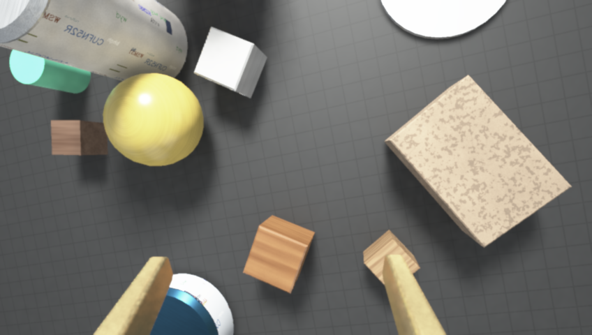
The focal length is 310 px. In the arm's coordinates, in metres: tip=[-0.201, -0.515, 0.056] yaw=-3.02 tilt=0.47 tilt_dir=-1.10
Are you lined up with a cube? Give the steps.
Cube: pixel (385, 248)
Where the gripper would land: (318, 204)
Gap right in the image ≈ 0.048 m
Gap up in the image ≈ -0.025 m
Image right, in the arm's axes = (cos(yaw), sin(yaw)) = (cos(-3.02), sin(-3.02)) = (-0.993, -0.121)
Image up, in the arm's axes = (-sin(yaw), cos(yaw)) = (0.121, -0.993)
Move = gap right × image right + gap up × image up = 0.048 × (-0.993, -0.121) + (-0.025) × (0.121, -0.993) = (-0.051, 0.019) m
Goal = tip + move = (-0.201, -0.515) + (-0.051, 0.019) = (-0.252, -0.496) m
Length of the move = √((-0.051)² + 0.019²) = 0.054 m
Lined up (within 0.02 m)? 0.054 ≥ 0.02, so no
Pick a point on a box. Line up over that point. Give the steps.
Box: pixel (476, 162)
Where the gripper would land: (318, 204)
Gap right in the image ≈ 0.099 m
Gap up in the image ≈ 0.033 m
Image right, in the arm's axes = (cos(yaw), sin(yaw)) = (cos(-3.02), sin(-3.02)) = (-0.993, -0.121)
Image up, in the arm's axes = (-sin(yaw), cos(yaw)) = (0.121, -0.993)
Move = gap right × image right + gap up × image up = 0.099 × (-0.993, -0.121) + 0.033 × (0.121, -0.993) = (-0.094, -0.045) m
Goal = tip + move = (-0.201, -0.515) + (-0.094, -0.045) = (-0.295, -0.560) m
Length of the move = √((-0.094)² + (-0.045)²) = 0.104 m
Lined up before moving (within 0.02 m)? 0.104 ≥ 0.02, so no
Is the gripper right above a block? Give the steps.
Block: pixel (278, 252)
Where the gripper would land: (318, 204)
Gap right in the image ≈ -0.023 m
Gap up in the image ≈ -0.027 m
Image right, in the arm's axes = (cos(yaw), sin(yaw)) = (cos(-3.02), sin(-3.02)) = (-0.993, -0.121)
Image up, in the arm's axes = (-sin(yaw), cos(yaw)) = (0.121, -0.993)
Move = gap right × image right + gap up × image up = -0.023 × (-0.993, -0.121) + (-0.027) × (0.121, -0.993) = (0.020, 0.030) m
Goal = tip + move = (-0.201, -0.515) + (0.020, 0.030) = (-0.181, -0.485) m
Length of the move = √(0.020² + 0.030²) = 0.036 m
Lined up (within 0.02 m)? 0.036 ≥ 0.02, so no
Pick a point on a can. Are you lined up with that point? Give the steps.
Can: pixel (193, 309)
Where the gripper would land: (318, 204)
Gap right in the image ≈ -0.090 m
Gap up in the image ≈ -0.074 m
Image right, in the arm's axes = (cos(yaw), sin(yaw)) = (cos(-3.02), sin(-3.02)) = (-0.993, -0.121)
Image up, in the arm's axes = (-sin(yaw), cos(yaw)) = (0.121, -0.993)
Move = gap right × image right + gap up × image up = -0.090 × (-0.993, -0.121) + (-0.074) × (0.121, -0.993) = (0.080, 0.084) m
Goal = tip + move = (-0.201, -0.515) + (0.080, 0.084) = (-0.121, -0.431) m
Length of the move = √(0.080² + 0.084²) = 0.116 m
Lined up (within 0.02 m)? 0.116 ≥ 0.02, so no
